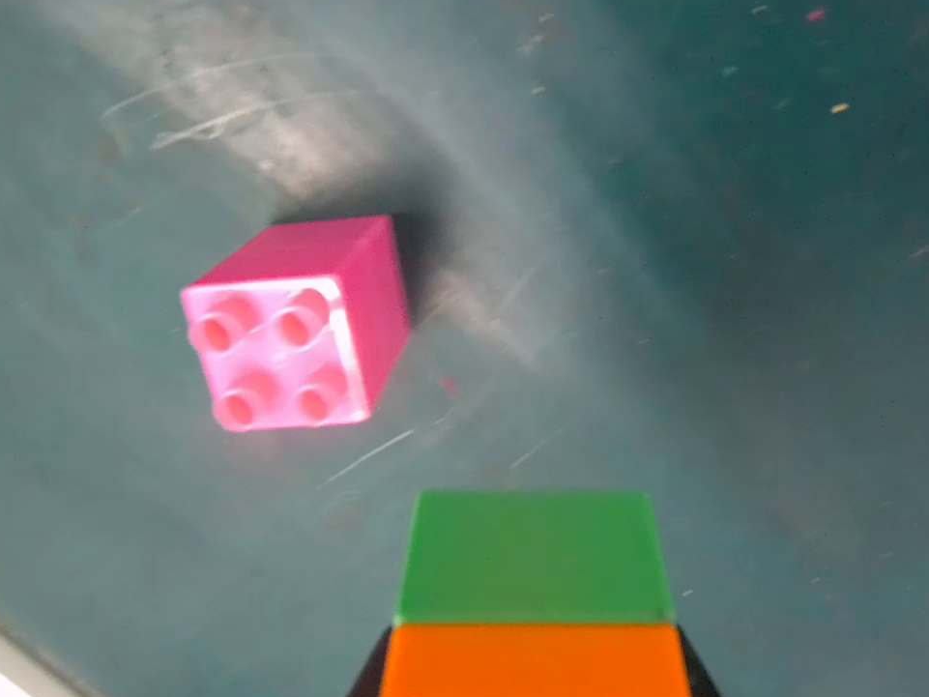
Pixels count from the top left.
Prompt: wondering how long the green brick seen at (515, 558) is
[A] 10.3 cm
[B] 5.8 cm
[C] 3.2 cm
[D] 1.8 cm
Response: C

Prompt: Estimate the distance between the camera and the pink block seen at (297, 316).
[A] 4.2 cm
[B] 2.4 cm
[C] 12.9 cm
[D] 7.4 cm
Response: C

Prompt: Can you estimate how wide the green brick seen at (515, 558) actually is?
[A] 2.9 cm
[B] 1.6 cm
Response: B

